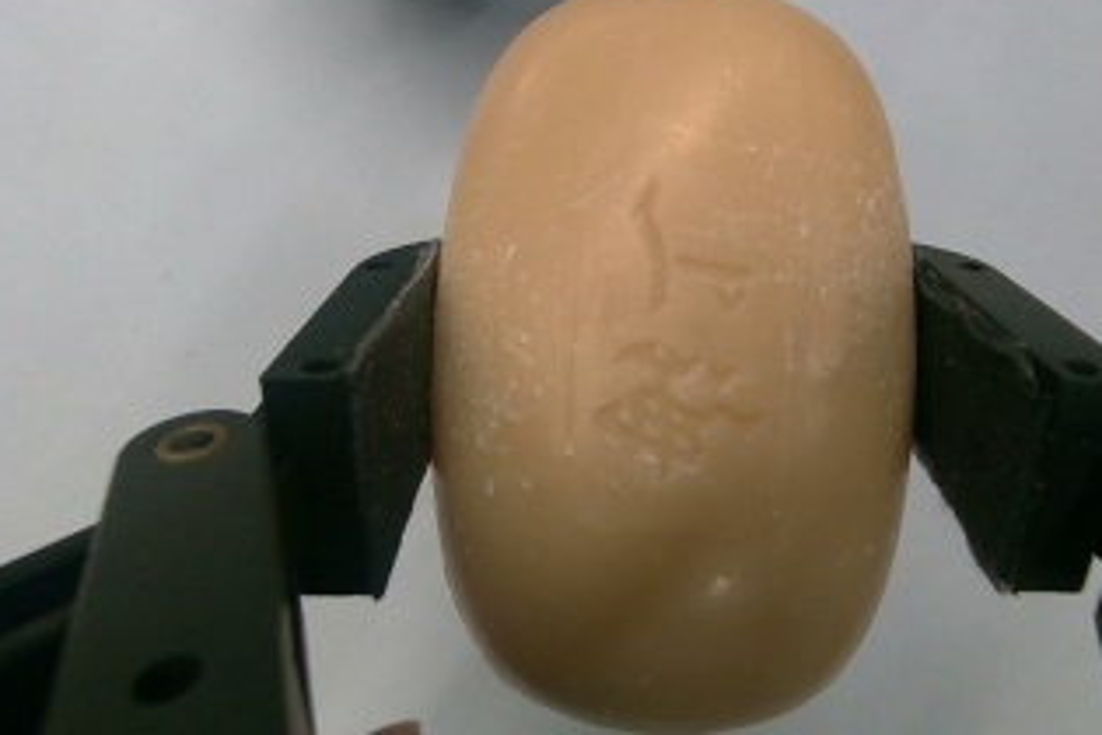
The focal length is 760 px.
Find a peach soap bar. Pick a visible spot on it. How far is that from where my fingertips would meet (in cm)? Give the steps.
Where the fingertips would meet: pixel (653, 282), depth ≈ 10.8 cm
Peach soap bar: pixel (673, 316), depth ≈ 7.6 cm
Ahead = object depth - fingertip depth = 7.6 - 10.8 = -3.2 cm
Right of the fingertips ≈ 0.1 cm
Down from the fingertips ≈ 0.5 cm
Total distance = sqrt(ahead^2 + right^2 + down^2) = sqrt((-3.2)^2 + 0.1^2 + 0.5^2) = 3.2 cm
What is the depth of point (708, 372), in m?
0.076
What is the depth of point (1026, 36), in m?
0.199
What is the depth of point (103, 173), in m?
0.202
